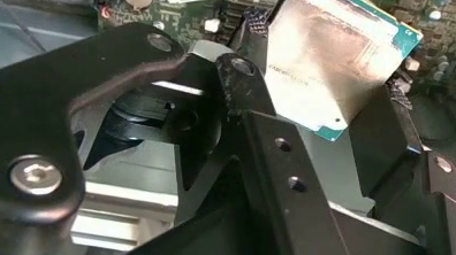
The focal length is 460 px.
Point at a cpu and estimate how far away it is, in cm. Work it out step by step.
Position in the image: (329, 69)
Opposite edges: (267, 26), (376, 87)
Apparent size = √((376 - 267)² + (87 - 26)²) = 125 px
Real size ≈ 4.0 cm
Distance from the camera = focal length × real size / apparent size = 460 × 4.0 / 125 = 14.7 cm
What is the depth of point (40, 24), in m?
0.33
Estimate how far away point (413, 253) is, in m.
0.09
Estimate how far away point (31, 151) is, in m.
0.06
